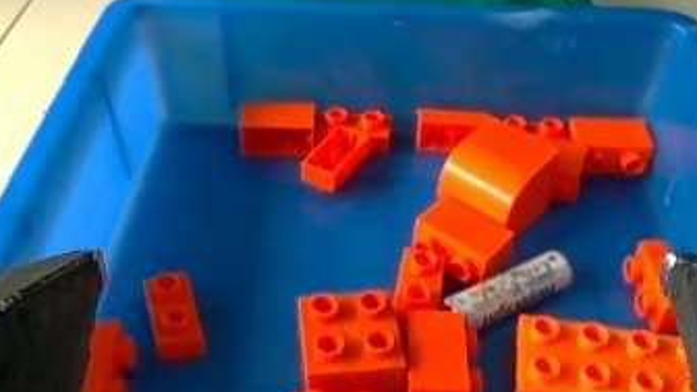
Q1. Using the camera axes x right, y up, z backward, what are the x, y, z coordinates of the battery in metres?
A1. (0.075, -0.018, -0.268)

